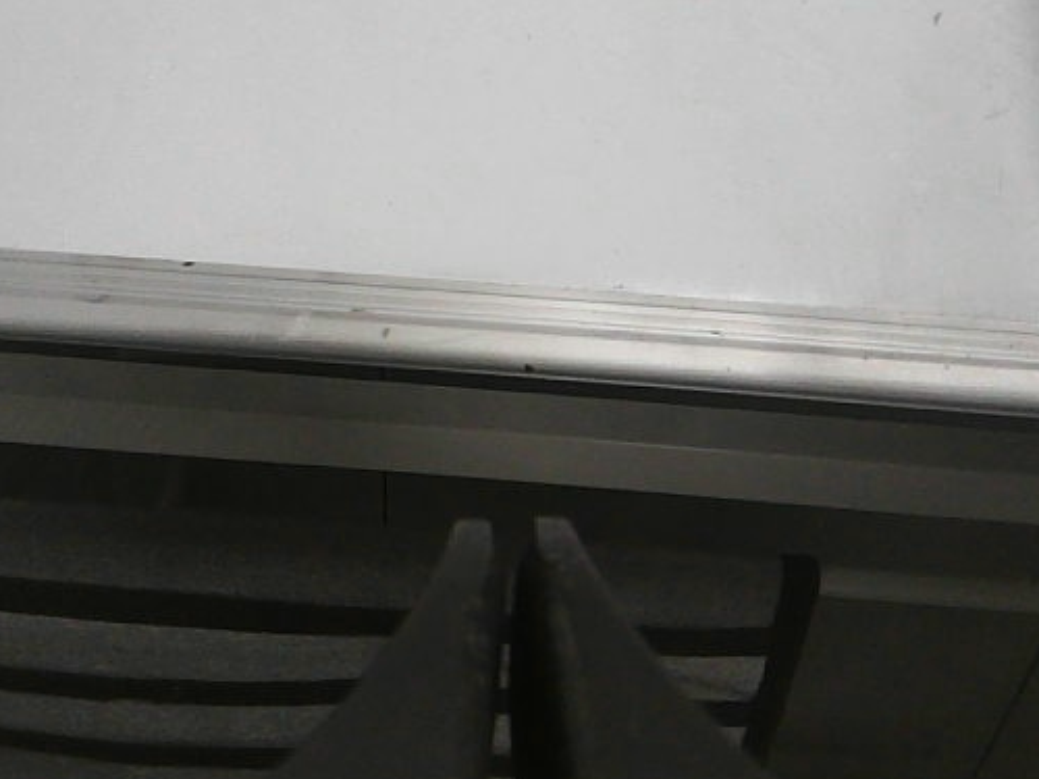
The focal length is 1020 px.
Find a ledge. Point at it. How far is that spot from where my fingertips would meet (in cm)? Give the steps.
Where the fingertips would meet: pixel (508, 594), depth ≈ 11.6 cm
Ledge: pixel (514, 335), depth ≈ 23.6 cm
Ahead = object depth − fingertip depth = 23.6 − 11.6 = 12.0 cm
Right of the fingertips ≈ 0.1 cm
Down from the fingertips ≈ -2.6 cm
Total distance = √(ahead² + right² + down²) = √(12.0² + 0.1² + (-2.6)²) = 12.3 cm
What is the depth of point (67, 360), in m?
0.245
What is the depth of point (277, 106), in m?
0.241
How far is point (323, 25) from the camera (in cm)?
24.1
